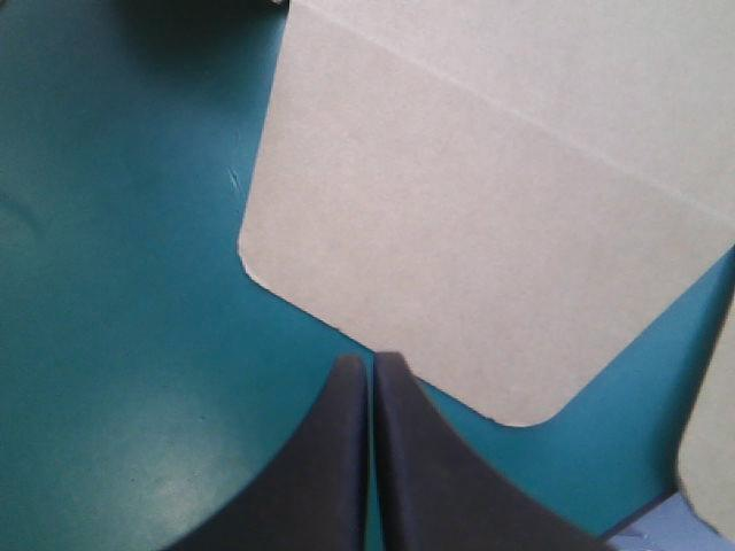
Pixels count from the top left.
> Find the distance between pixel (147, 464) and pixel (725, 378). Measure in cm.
18.9 cm
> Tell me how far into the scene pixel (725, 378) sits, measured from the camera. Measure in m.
0.187 m
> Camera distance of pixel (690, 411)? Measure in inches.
7.3 in
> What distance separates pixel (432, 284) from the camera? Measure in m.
0.181 m
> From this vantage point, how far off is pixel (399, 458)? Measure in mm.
78 mm
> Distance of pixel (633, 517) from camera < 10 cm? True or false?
false
